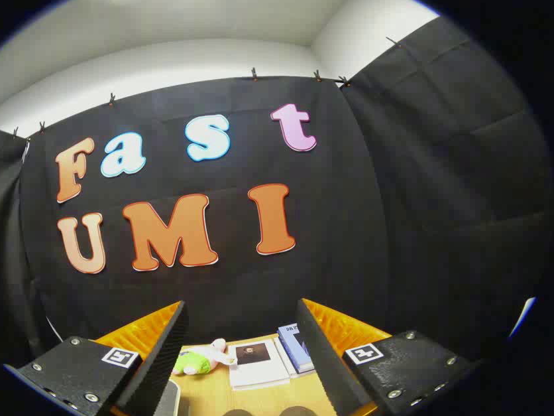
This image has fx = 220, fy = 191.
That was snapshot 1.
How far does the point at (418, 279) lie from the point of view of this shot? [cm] 77.8 centimetres from the camera.
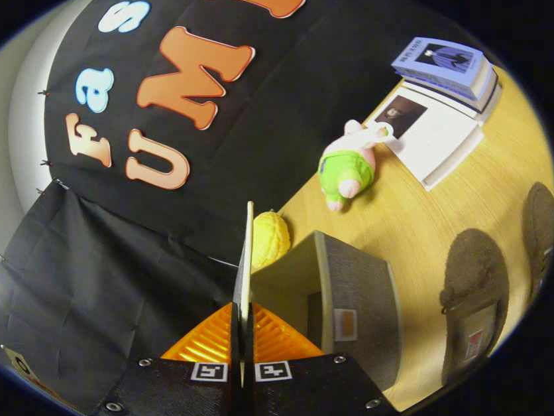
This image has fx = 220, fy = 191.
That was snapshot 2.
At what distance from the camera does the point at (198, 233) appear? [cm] I'd say 110.1 centimetres.
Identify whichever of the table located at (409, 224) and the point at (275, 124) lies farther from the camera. The point at (275, 124) is more distant.
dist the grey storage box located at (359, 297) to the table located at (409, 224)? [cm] Estimated: 18.8 centimetres.
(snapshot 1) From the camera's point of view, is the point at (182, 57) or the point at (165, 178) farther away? It's the point at (182, 57).
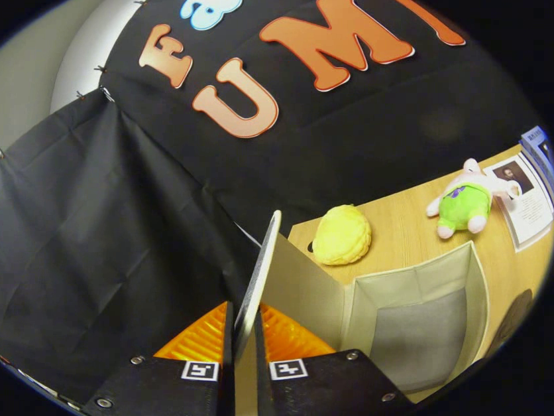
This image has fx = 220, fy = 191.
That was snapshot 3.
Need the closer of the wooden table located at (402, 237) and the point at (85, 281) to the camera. It's the wooden table located at (402, 237).
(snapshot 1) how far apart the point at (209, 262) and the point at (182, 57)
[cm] It's about 151.4 centimetres.
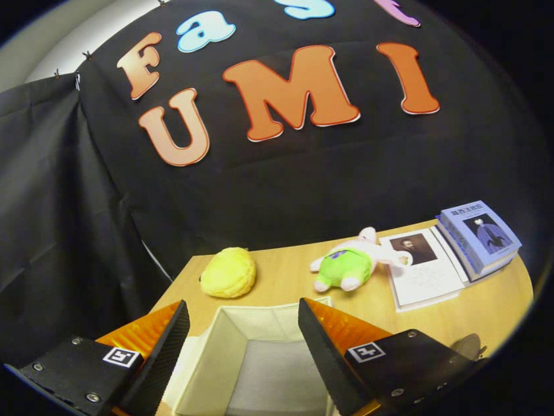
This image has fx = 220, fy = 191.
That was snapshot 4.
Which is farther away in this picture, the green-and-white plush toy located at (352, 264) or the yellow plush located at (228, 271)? The yellow plush.
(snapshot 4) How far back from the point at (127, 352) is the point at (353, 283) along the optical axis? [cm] It's 33.6 centimetres farther away.
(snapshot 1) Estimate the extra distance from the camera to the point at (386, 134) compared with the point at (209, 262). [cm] 16.9 centimetres farther.
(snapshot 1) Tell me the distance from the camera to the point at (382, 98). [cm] Maybe 95.5 centimetres.
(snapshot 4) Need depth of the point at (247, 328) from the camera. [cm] I'd say 33.1 centimetres.
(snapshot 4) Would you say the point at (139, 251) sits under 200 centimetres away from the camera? yep
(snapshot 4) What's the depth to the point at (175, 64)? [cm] About 56.0 centimetres.
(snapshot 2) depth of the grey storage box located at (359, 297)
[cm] Its depth is about 20.2 centimetres.
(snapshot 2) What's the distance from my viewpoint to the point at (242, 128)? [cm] Its depth is about 67.7 centimetres.
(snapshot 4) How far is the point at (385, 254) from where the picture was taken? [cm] 41.8 centimetres or so.
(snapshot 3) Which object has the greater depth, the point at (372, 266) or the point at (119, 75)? That's the point at (119, 75).
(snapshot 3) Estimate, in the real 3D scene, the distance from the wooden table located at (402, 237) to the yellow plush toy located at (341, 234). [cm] roughly 16.7 centimetres
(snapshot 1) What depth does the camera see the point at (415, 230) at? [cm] Approximately 82.8 centimetres.
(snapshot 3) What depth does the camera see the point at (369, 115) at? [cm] Roughly 55.8 centimetres.
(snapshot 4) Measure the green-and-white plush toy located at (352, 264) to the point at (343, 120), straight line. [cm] Approximately 47.3 centimetres.
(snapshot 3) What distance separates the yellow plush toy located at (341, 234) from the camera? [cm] Close to 51.0 centimetres.
